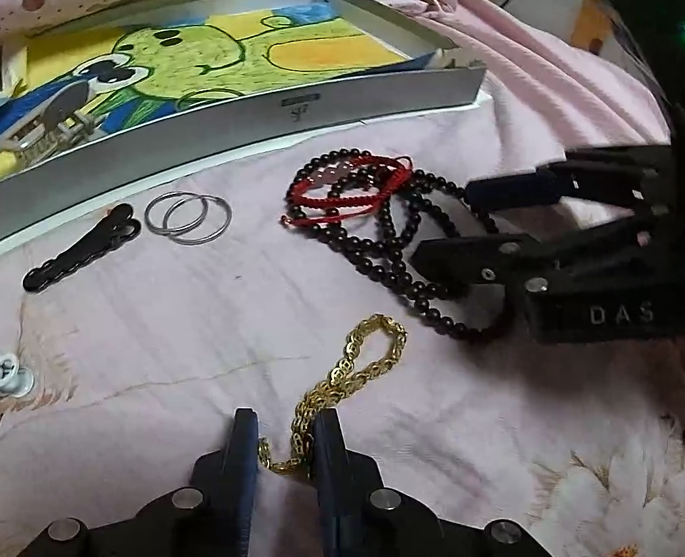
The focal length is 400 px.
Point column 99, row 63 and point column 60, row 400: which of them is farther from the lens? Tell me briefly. I think point column 99, row 63.
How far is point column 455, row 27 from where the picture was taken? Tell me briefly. It's roughly 41 cm from the lens.
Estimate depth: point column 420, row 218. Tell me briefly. I'd say 18 cm.
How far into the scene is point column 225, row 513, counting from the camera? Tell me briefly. 7 cm or so.
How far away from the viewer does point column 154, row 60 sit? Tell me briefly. Depth: 26 cm.
